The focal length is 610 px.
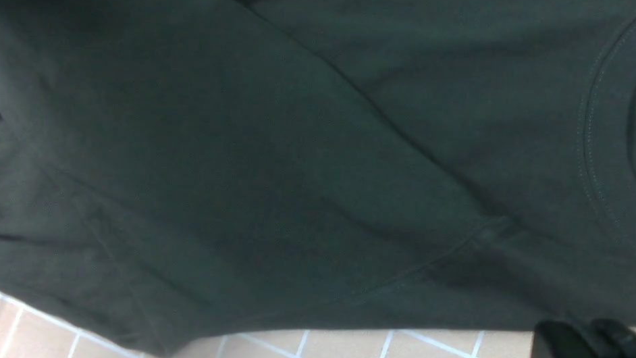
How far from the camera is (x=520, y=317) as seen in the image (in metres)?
0.339

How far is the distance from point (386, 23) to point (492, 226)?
144mm

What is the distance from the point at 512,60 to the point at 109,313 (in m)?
0.301

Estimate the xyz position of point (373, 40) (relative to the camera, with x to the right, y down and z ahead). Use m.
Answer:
(0.035, -0.088, 0.390)

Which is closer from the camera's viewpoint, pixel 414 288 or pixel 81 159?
pixel 414 288

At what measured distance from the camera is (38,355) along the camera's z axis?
41.8 centimetres

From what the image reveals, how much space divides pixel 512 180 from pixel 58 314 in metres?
0.307

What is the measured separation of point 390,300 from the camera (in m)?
0.359

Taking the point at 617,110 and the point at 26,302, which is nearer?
the point at 617,110

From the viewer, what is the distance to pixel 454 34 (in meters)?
0.377

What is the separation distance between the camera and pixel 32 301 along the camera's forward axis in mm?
423

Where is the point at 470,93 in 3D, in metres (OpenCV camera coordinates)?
(0.092, -0.052, 0.369)

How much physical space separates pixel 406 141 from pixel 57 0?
0.892ft

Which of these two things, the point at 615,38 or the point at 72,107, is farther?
the point at 72,107

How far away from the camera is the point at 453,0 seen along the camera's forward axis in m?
0.381

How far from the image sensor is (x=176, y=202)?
1.331 feet

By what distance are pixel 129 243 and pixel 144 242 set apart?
0.42 inches

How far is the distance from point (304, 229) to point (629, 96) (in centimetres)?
20.6

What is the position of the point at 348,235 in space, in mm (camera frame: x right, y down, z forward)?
(19, 35, 373)

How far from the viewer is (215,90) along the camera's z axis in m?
0.411

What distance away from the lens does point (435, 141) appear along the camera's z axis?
370 mm
